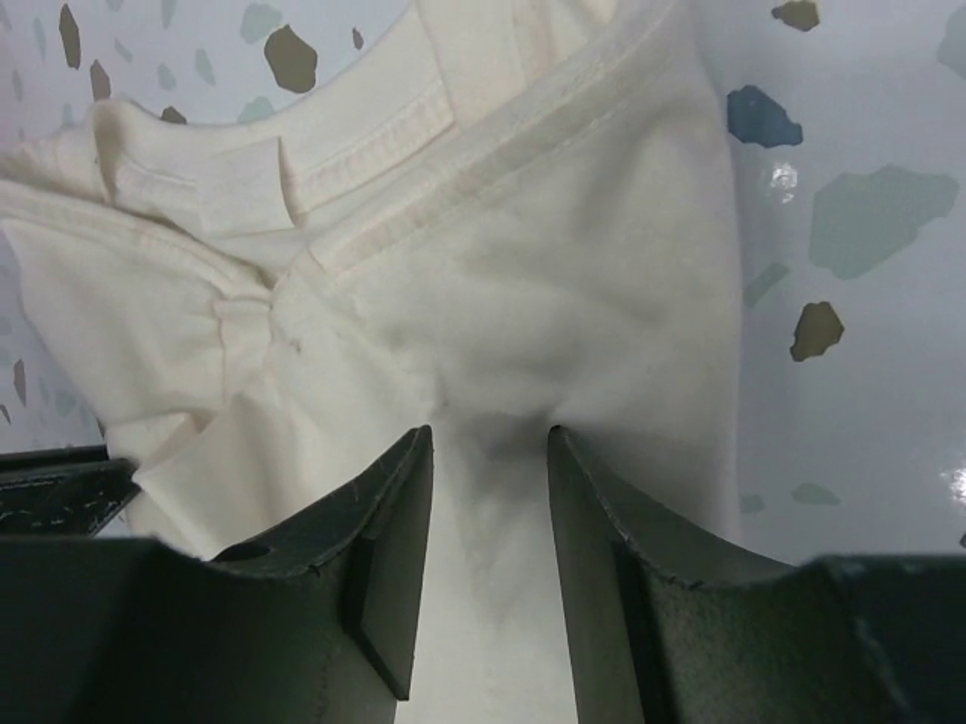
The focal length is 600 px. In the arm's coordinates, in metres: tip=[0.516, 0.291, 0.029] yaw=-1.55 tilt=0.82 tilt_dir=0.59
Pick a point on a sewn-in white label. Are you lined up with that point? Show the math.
Sewn-in white label: pixel (239, 181)
Where the gripper would land if it went straight down: (492, 441)
Offset right in the picture ~ -0.088 m
Offset up in the picture ~ 0.067 m
Picture right, in the arm's axes = (cos(yaw), sin(yaw)) = (cos(-1.55), sin(-1.55)) = (0.021, -1.000)
Picture up, in the arm's axes = (-sin(yaw), cos(yaw)) = (1.000, 0.021)
Move = offset right * picture right + offset up * picture up = -0.088 * (0.021, -1.000) + 0.067 * (1.000, 0.021) = (0.065, 0.089) m
New position = tip + move = (0.516, 0.291) + (0.065, 0.089) = (0.581, 0.380) m
Distance to move = sqrt(0.065**2 + 0.089**2) = 0.110 m
Lined up (within 0.02 m)? 0.110 >= 0.02, so no
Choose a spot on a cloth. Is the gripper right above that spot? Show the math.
Cloth: pixel (474, 242)
Where the gripper would land if it went straight down: (492, 441)
Offset right in the picture ~ 0.001 m
Offset up in the picture ~ 0.049 m
Picture right, in the arm's axes = (cos(yaw), sin(yaw)) = (cos(-1.55), sin(-1.55)) = (0.021, -1.000)
Picture up, in the arm's axes = (-sin(yaw), cos(yaw)) = (1.000, 0.021)
Move = offset right * picture right + offset up * picture up = 0.001 * (0.021, -1.000) + 0.049 * (1.000, 0.021) = (0.049, 0.000) m
New position = tip + move = (0.516, 0.291) + (0.049, 0.000) = (0.565, 0.291) m
Distance to move = sqrt(0.049**2 + 0.000**2) = 0.049 m
Lined up (within 0.02 m)? 0.049 >= 0.02, so no
